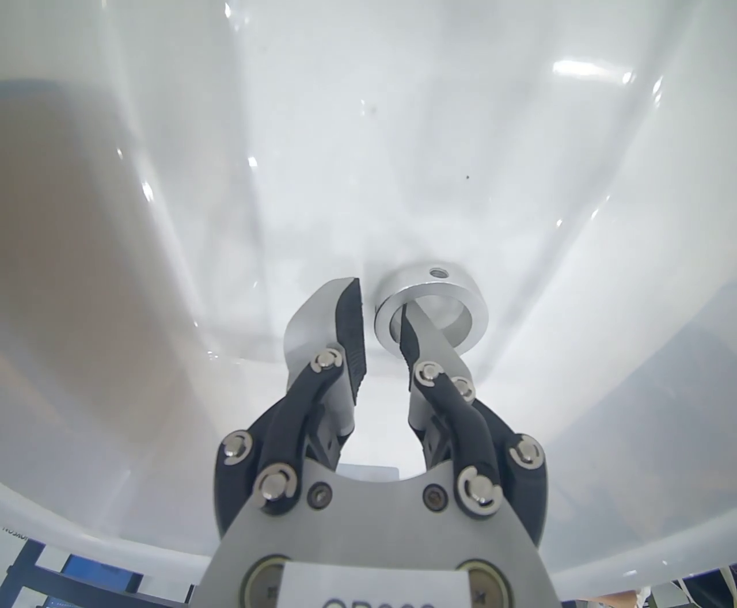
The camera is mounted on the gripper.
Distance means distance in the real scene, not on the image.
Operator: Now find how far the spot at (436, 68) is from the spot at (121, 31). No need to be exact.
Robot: 10 cm.
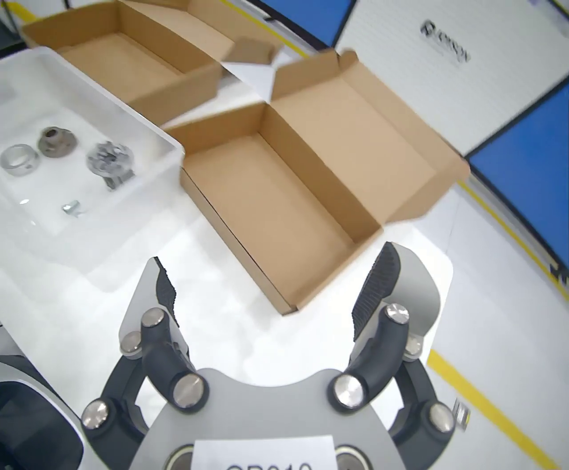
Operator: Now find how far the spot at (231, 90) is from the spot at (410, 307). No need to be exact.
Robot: 55 cm.
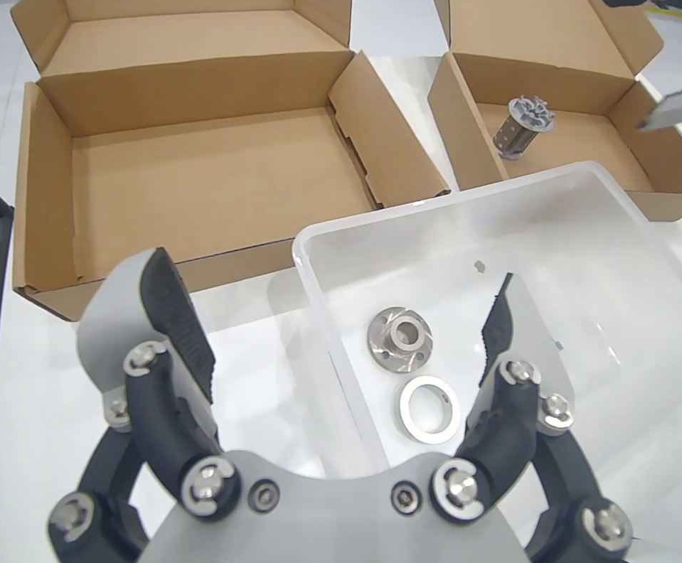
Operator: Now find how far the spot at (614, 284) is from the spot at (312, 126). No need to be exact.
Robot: 36 cm.
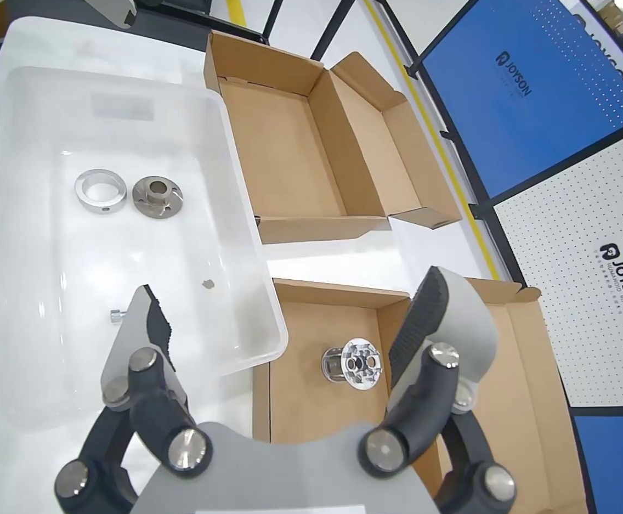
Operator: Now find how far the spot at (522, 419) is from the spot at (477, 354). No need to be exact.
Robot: 41 cm.
